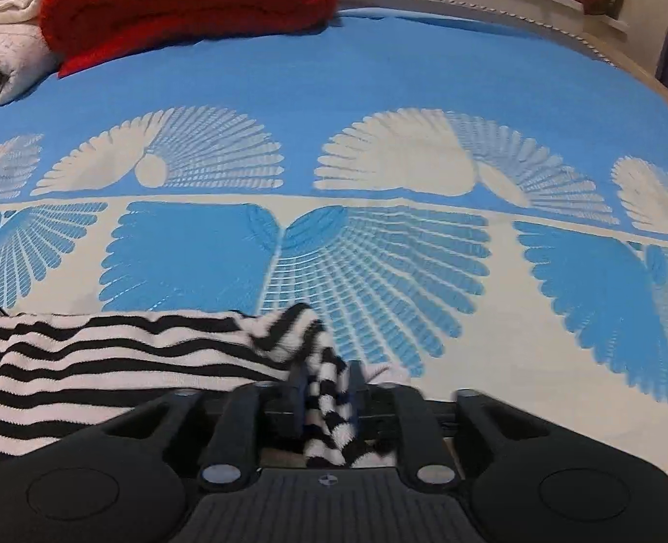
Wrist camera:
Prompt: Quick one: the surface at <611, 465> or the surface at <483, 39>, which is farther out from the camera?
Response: The surface at <483, 39>.

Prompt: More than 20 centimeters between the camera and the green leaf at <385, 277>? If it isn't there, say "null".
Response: null

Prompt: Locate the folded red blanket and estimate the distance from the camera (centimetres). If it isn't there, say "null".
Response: <187, 1>, 46 centimeters

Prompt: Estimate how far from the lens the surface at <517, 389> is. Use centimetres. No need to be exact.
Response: 16 centimeters.

